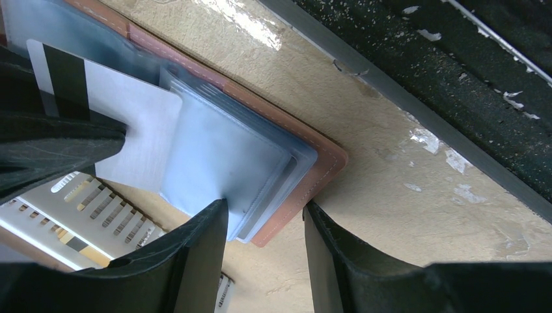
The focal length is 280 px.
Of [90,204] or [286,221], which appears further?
[90,204]

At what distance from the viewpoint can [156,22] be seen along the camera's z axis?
0.346ft

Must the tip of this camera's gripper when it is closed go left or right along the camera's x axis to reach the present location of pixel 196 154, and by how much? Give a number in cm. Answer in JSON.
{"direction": "left", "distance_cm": 3.2}

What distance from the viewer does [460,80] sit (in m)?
0.10

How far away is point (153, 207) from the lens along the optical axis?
0.691 ft

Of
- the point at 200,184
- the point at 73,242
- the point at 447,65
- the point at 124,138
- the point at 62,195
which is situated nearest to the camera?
the point at 447,65

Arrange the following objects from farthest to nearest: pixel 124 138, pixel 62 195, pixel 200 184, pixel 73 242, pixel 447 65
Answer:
1. pixel 73 242
2. pixel 62 195
3. pixel 200 184
4. pixel 124 138
5. pixel 447 65

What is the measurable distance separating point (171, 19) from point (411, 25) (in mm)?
82

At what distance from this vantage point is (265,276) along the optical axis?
0.23 meters

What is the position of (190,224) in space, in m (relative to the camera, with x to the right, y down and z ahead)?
(-0.033, 0.024, 0.103)

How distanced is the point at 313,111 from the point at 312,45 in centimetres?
2.6

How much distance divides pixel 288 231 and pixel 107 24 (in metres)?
0.14

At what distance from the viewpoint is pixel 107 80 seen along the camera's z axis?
11.0 centimetres

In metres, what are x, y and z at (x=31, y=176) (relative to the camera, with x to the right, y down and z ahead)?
(-0.102, 0.007, 0.113)

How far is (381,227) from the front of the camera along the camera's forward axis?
0.14m

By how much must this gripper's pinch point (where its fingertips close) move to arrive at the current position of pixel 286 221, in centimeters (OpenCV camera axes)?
(1.1, 1.0, 0.5)

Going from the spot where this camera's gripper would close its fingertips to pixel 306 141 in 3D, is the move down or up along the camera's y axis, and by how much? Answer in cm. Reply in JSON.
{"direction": "up", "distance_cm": 3.1}

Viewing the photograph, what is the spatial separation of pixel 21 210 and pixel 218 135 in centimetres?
23.2

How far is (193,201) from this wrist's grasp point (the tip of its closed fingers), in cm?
4.1

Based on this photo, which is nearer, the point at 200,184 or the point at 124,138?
the point at 124,138

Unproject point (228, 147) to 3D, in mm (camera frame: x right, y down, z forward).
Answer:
(-23, -5, 123)

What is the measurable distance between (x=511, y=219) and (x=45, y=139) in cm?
18.4

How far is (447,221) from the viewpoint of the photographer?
0.413ft

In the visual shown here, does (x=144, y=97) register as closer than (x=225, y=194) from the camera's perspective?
Yes

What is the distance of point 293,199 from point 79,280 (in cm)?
10.6

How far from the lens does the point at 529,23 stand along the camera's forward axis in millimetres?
69

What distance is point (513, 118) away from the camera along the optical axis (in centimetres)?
10.5
